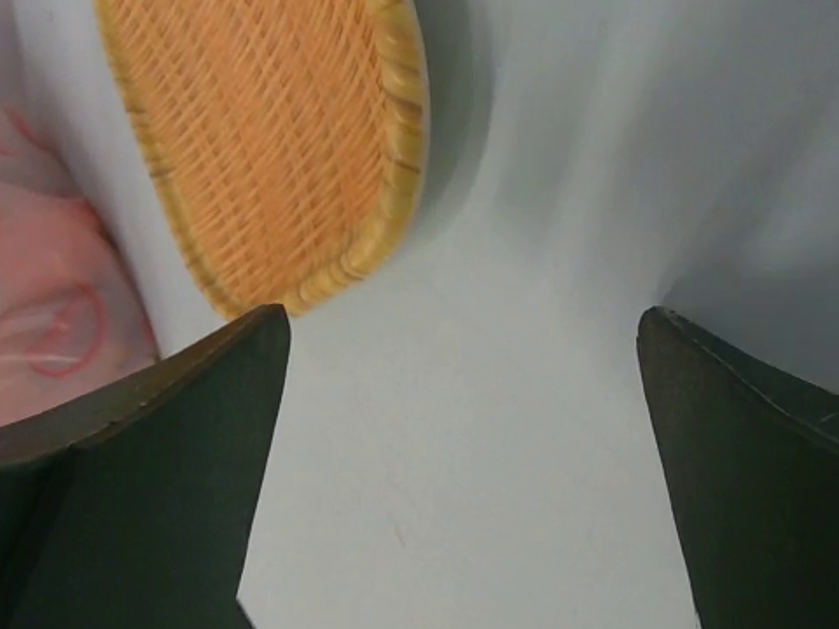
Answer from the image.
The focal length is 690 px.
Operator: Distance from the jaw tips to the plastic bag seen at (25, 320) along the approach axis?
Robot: 5.7 in
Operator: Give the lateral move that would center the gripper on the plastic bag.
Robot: 10.8 in left
